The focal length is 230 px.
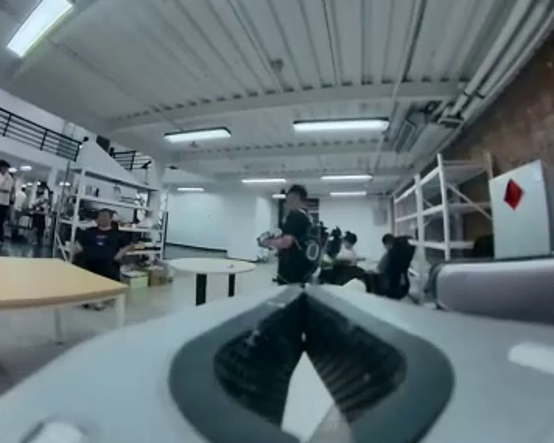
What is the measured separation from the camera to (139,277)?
134.65 inches

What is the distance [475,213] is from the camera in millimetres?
2300

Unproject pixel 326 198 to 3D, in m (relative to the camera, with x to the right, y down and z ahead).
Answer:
(1.084, -0.500, 5.106)

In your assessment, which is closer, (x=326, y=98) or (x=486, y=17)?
(x=486, y=17)

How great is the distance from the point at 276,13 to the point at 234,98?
1.392 metres

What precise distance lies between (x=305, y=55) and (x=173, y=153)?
3345 millimetres

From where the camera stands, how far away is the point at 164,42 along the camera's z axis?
5.331 ft

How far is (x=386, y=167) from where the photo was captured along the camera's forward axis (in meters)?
4.294

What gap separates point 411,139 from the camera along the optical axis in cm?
290.0

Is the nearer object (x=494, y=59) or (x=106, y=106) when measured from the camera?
(x=494, y=59)

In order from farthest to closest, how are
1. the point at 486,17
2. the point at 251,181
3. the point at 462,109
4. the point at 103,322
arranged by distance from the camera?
the point at 251,181 > the point at 103,322 > the point at 462,109 > the point at 486,17

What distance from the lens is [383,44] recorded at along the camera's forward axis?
151.7cm

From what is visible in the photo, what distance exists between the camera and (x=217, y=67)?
2018 millimetres

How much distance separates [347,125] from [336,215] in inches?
112.06

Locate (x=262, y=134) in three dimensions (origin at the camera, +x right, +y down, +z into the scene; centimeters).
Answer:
(-25.8, -144.7, 372.0)

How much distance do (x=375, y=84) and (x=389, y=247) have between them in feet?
6.291

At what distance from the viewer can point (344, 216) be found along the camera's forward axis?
4997 mm

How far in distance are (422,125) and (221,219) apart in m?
4.129

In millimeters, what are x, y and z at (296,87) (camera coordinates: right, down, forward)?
(210, -1485, 2323)

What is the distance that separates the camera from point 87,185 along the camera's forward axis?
3.062m

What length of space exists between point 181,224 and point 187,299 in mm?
2427

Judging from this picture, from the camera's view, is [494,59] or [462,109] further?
[462,109]

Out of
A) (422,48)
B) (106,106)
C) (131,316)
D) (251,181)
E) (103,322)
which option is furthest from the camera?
(251,181)
